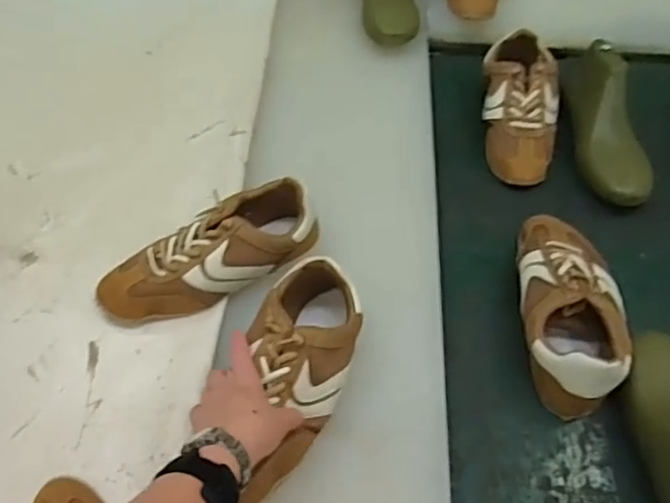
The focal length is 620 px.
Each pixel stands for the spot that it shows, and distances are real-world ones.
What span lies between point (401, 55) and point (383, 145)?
184mm

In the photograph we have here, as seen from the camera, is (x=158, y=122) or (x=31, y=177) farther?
(x=158, y=122)

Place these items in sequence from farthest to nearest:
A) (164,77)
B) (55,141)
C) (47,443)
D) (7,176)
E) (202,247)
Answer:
(164,77), (55,141), (7,176), (202,247), (47,443)

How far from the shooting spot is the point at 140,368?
1.997ft

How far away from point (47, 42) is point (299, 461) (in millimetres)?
775

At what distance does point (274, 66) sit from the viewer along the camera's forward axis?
1000 millimetres

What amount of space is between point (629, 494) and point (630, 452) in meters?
0.040

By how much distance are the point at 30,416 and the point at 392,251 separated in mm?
429

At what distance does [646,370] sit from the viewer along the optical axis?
27.14 inches

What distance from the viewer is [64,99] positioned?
88.6 centimetres

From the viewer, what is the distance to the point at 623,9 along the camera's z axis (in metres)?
1.169

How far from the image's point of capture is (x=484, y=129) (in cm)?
95.3

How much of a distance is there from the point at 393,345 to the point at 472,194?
1.041ft

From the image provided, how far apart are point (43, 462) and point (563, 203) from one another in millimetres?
707

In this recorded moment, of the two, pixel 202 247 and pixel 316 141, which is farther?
pixel 316 141

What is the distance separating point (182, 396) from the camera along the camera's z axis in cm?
58.6

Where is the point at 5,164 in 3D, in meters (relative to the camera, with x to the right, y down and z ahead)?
(-0.443, -0.118, 0.771)

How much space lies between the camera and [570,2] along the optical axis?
3.769 ft

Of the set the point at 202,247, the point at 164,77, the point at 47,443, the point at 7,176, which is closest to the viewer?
the point at 47,443

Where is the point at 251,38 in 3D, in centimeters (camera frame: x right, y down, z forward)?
(-14.3, -34.9, 102.5)

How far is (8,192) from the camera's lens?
0.736 meters

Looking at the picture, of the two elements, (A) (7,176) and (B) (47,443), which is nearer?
(B) (47,443)

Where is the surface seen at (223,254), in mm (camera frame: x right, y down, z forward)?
(-120, 3, 642)
